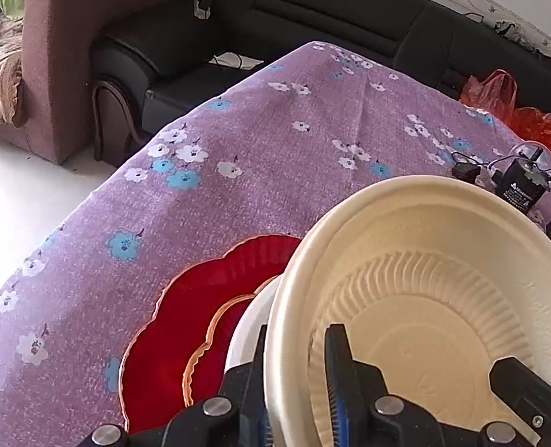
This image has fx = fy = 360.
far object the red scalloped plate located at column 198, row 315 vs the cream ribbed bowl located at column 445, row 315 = the red scalloped plate
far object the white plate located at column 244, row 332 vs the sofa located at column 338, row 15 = the sofa
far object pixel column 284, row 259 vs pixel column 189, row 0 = pixel column 189, row 0
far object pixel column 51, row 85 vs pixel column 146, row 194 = pixel column 51, row 85
